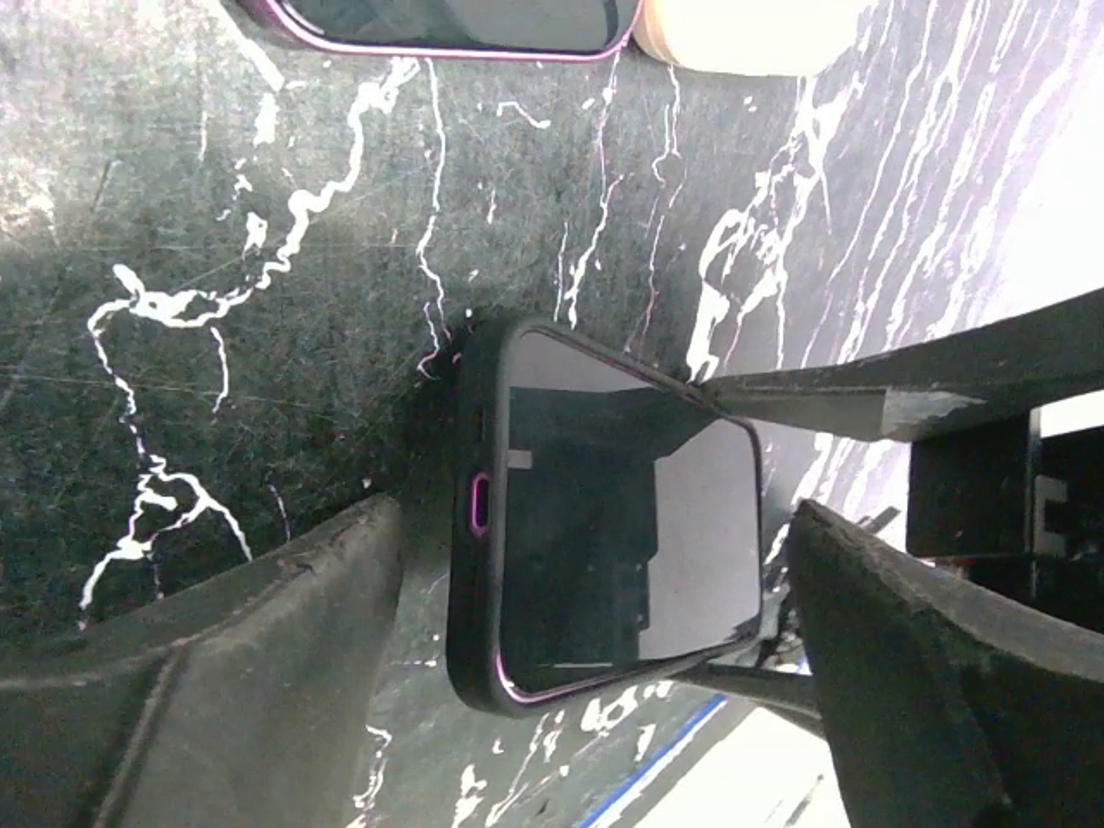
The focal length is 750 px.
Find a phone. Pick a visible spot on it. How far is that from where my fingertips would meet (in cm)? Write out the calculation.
Where the fingertips would meet: pixel (592, 510), depth ≈ 14.9 cm
Phone: pixel (604, 551), depth ≈ 16.0 cm
Forward = object depth - fingertip depth = 16.0 - 14.9 = 1.1 cm
Right of the fingertips ≈ 0.2 cm
Down from the fingertips ≈ 1.0 cm
Total distance = √(forward² + right² + down²) = √(1.1² + 0.2² + 1.0²) = 1.5 cm
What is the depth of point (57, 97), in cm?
8.1
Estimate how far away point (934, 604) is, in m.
0.089
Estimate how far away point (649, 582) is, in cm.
17.7
